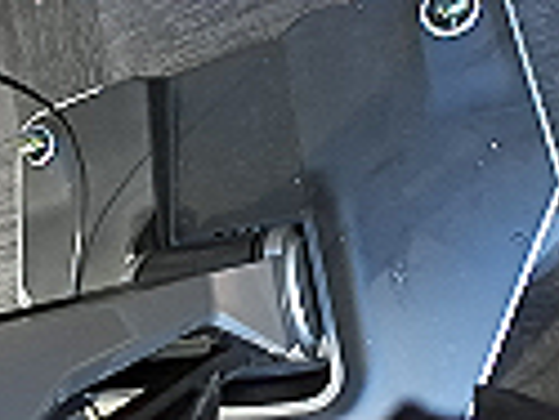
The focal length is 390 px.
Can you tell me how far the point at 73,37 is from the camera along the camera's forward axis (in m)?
0.532

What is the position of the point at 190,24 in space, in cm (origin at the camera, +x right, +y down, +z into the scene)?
(-10.9, -22.6, 47.8)

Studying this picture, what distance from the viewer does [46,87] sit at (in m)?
0.541

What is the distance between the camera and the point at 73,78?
1.726 feet

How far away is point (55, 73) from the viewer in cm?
53.6

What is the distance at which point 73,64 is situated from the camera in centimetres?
52.8

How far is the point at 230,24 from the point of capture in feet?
1.508

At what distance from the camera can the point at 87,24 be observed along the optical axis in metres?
0.527

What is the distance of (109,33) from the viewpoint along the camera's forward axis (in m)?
0.514

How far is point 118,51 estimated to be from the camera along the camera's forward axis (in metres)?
0.508
